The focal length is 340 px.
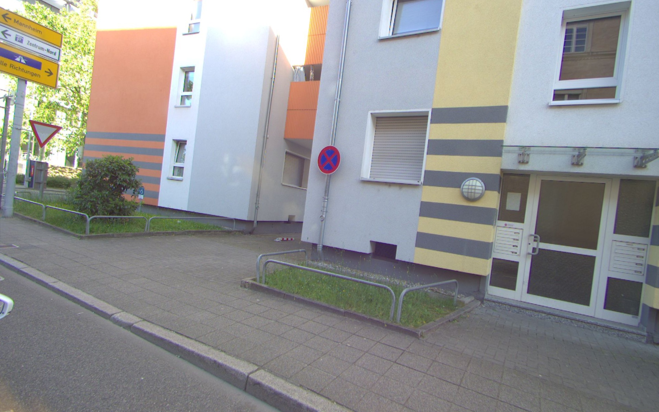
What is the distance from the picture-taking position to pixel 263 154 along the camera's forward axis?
1205cm

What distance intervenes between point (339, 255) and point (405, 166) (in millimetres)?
2257

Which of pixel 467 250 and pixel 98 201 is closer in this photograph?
pixel 467 250

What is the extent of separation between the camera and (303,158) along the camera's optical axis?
15237 millimetres

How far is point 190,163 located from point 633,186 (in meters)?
12.9

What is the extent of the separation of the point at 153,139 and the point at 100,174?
479 cm

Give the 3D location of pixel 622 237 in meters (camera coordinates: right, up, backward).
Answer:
(4.45, -0.33, -5.17)

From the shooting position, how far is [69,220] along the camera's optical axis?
914 cm

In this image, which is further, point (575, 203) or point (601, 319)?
point (575, 203)

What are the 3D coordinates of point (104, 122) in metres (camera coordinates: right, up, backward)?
(-10.30, 4.05, -15.40)

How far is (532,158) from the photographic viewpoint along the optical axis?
5.48 m

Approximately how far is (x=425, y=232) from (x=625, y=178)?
10.0 feet

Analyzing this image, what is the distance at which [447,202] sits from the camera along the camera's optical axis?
6.08 metres

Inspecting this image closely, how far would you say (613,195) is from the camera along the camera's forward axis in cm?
526

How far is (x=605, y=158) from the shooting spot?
16.5ft

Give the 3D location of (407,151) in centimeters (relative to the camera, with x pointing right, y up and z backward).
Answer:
(153, 123, -679)

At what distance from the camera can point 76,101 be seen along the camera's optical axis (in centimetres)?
3178

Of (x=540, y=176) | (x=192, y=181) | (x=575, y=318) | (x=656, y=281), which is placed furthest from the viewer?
(x=192, y=181)

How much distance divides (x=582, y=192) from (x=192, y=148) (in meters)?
12.3

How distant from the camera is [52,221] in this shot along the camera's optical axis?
9078 mm

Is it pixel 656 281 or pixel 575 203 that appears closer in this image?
pixel 656 281

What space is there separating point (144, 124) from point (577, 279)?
15416 millimetres

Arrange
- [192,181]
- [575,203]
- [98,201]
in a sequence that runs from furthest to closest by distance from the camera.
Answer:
[192,181] > [98,201] > [575,203]
